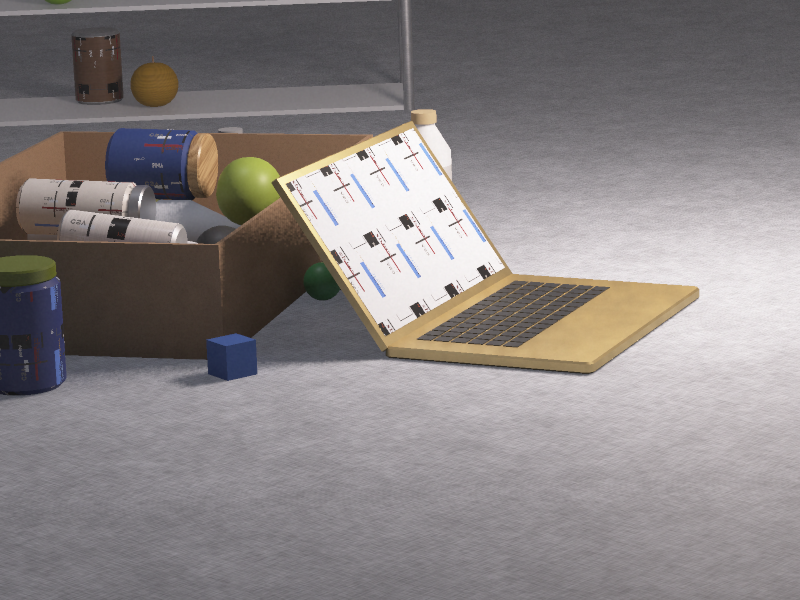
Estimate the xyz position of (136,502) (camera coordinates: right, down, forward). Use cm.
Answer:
(-22.6, 17.4, 247.5)

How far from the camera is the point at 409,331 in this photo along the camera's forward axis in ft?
9.71

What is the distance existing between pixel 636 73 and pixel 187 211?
1.42m

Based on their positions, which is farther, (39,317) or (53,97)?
(53,97)

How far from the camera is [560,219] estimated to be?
352.2 centimetres

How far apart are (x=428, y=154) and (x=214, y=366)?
456 millimetres

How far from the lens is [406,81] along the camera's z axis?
429.5 centimetres

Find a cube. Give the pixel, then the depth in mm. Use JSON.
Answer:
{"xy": [231, 357], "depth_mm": 2848}

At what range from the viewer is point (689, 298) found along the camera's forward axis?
3076 millimetres

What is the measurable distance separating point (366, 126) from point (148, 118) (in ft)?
1.14

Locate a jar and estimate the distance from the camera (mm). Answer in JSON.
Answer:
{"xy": [93, 197], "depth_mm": 3261}

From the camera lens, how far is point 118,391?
9.275 feet

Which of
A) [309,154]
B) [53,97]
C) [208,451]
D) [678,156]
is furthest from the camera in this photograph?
[53,97]

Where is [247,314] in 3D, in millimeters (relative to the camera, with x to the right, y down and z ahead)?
(-159, 15, 2998)

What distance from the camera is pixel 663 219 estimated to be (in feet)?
11.48

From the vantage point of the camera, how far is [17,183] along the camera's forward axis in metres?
3.42

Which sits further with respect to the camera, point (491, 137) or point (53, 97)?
point (53, 97)

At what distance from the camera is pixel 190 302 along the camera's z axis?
2.92 metres

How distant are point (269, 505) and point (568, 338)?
55.7 cm
